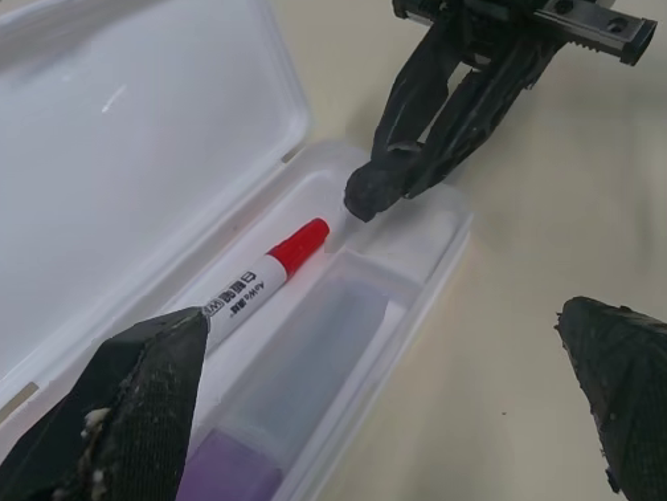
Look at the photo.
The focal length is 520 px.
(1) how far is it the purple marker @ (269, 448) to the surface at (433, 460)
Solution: 5.4 cm
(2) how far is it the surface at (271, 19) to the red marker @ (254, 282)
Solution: 12.0 cm
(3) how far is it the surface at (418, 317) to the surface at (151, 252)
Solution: 10.7 cm
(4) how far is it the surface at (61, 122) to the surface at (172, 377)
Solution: 12.1 cm
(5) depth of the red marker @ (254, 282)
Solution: 20.3 cm
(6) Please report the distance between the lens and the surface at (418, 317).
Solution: 20.4 cm
